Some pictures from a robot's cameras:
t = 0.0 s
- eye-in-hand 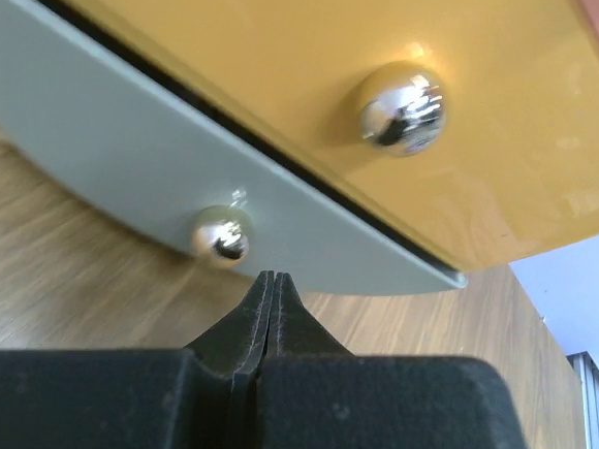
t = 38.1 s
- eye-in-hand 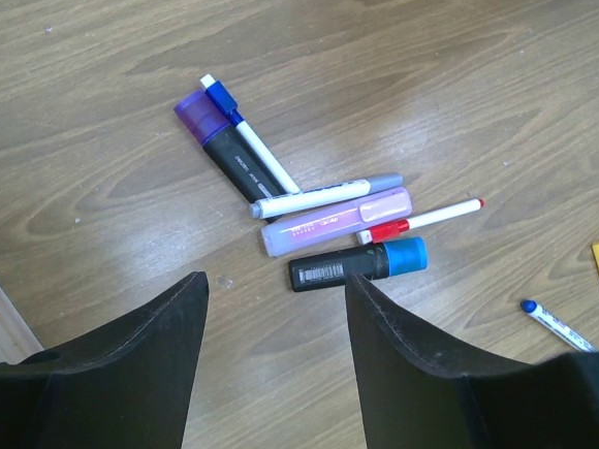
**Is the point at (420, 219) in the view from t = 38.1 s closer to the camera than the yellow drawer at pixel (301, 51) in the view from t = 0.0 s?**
No.

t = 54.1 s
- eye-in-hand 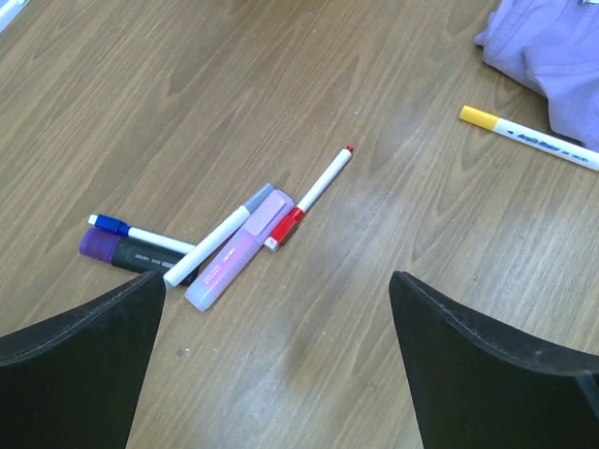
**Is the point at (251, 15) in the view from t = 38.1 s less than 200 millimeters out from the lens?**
No.

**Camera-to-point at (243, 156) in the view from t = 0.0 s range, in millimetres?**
121

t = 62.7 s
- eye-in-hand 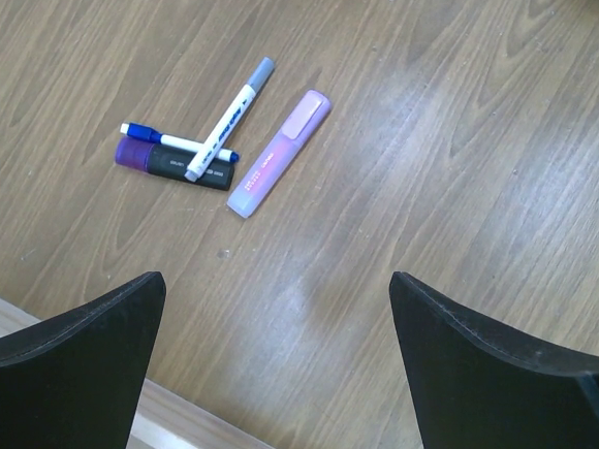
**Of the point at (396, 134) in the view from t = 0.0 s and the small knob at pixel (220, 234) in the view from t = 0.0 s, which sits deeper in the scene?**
small knob at pixel (220, 234) in the view from t = 0.0 s

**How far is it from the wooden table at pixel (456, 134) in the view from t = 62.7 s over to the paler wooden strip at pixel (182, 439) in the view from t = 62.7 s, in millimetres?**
304

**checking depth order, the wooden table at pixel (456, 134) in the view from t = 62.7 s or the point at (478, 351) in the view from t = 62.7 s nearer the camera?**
point at (478, 351) in the view from t = 62.7 s

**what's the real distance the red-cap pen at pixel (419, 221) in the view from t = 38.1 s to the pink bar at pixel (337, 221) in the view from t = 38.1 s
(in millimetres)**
70

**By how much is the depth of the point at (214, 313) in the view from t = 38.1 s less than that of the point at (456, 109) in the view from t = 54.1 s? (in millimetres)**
69

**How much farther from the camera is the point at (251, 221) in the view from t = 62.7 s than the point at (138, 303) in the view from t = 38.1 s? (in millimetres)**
59

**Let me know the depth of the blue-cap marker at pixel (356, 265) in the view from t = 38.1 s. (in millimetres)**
301

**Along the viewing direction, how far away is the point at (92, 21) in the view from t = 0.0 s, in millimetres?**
96

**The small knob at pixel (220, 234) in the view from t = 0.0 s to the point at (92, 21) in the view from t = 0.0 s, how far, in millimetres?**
71

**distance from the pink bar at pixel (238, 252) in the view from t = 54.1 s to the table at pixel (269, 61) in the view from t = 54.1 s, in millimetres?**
197

